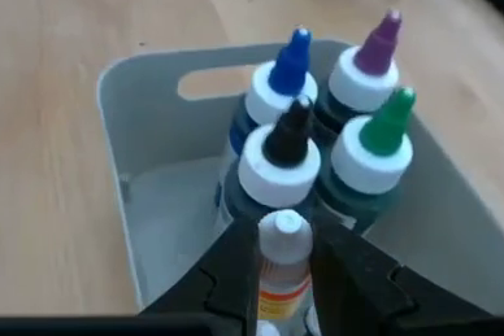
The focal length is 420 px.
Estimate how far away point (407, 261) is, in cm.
21.3
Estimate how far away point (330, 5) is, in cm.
39.6
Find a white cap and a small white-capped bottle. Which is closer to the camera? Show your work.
White cap: pixel (368, 173), depth: about 15.1 cm
Small white-capped bottle: pixel (285, 231), depth: about 10.0 cm
Comparison: 10.0 < 15.1
Closer to the camera: small white-capped bottle
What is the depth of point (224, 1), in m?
0.373
